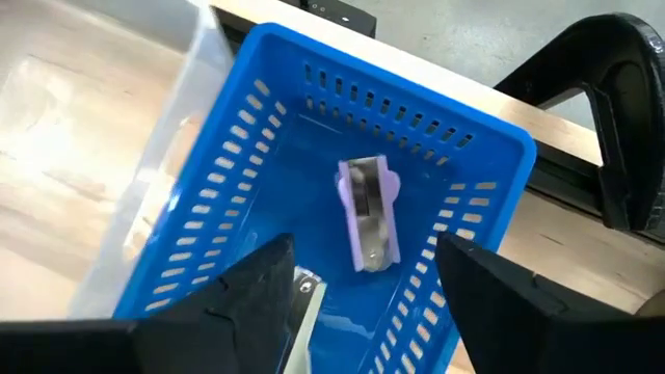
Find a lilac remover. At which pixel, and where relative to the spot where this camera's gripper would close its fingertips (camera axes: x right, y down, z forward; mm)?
(366, 212), offset (2, -7, 43)

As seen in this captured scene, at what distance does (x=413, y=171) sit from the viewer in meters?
0.170

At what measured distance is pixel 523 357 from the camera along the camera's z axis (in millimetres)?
65

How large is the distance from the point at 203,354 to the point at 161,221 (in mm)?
85

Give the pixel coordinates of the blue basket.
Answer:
[469, 135]

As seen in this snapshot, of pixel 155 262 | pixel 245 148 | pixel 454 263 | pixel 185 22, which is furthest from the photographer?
pixel 185 22

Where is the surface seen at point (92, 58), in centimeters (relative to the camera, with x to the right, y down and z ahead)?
(-13.8, -7.2, 18.5)

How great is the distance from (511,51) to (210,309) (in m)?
1.240

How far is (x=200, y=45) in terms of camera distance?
99mm

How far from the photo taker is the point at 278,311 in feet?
0.280

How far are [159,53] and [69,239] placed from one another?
0.370 feet

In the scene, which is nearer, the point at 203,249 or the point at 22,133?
the point at 203,249

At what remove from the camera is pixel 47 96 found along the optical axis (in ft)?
0.606

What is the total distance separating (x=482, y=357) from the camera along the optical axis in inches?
3.13

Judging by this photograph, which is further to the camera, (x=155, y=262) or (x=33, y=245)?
(x=33, y=245)

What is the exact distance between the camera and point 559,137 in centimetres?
16.7

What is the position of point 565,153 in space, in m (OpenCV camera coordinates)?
(0.105, -0.016, 0.153)

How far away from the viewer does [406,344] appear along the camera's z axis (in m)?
0.138

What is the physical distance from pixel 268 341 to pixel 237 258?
0.103 meters
